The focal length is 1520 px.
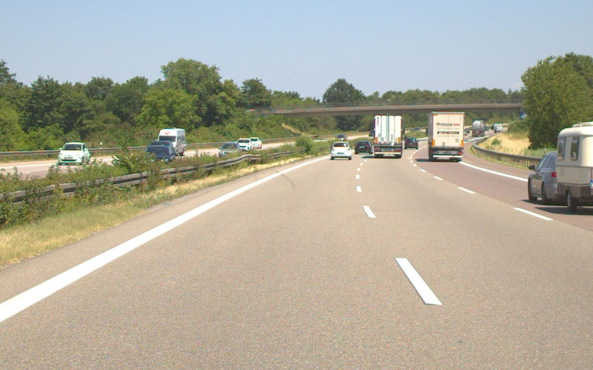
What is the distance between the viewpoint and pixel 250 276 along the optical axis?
17.5 metres

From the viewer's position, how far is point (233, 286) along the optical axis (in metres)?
16.3

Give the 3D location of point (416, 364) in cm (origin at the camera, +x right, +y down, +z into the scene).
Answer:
(83, 124, 1053)

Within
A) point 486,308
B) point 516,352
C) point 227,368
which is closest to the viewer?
point 227,368

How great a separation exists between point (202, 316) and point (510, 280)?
5.23 metres

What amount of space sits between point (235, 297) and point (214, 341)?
333 centimetres

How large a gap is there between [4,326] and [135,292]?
9.69 ft

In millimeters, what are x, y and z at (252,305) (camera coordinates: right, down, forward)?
(-415, 1136, 14388)

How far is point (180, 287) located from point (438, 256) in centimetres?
574

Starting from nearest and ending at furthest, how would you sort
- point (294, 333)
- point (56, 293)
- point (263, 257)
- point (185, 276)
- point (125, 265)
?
1. point (294, 333)
2. point (56, 293)
3. point (185, 276)
4. point (125, 265)
5. point (263, 257)

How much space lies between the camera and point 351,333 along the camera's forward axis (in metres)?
12.3

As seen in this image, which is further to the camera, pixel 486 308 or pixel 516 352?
pixel 486 308

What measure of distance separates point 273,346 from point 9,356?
77.8 inches

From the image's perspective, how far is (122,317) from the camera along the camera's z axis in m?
13.4

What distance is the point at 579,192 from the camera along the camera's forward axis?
38855 millimetres

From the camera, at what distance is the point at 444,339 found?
12.0m

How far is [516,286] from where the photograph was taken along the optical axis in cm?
1672

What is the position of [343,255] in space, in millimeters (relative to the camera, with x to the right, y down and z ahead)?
(648, 967, 20874)

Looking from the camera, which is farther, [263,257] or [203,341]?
[263,257]

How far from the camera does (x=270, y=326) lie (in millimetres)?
12666

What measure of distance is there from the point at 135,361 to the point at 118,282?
20.3ft

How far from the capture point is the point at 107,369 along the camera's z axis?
33.7ft

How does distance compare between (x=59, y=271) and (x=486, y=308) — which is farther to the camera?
(x=59, y=271)
